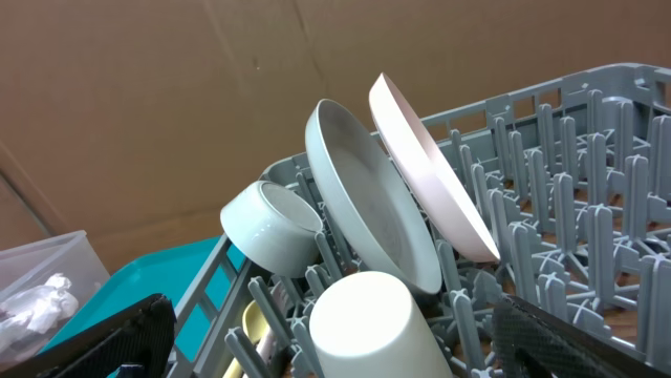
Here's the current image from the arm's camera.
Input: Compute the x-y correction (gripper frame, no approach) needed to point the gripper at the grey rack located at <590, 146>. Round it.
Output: The in-plane displacement from the gripper axis to the grey rack located at <590, 146> amounts to 23 centimetres right and 2 centimetres down.
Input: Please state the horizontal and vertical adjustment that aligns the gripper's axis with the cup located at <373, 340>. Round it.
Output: The move is 2 centimetres right and 6 centimetres down.
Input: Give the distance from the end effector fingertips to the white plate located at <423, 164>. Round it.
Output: approx 15 centimetres
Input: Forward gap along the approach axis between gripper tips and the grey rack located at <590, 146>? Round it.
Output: Still 22 centimetres.
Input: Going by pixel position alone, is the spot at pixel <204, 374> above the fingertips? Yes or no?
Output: No.
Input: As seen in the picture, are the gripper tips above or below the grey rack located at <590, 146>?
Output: The gripper tips appear below the grey rack located at <590, 146> in the picture.
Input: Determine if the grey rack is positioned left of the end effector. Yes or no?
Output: no
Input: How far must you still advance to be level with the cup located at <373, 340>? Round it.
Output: 4 centimetres in the pointing direction.
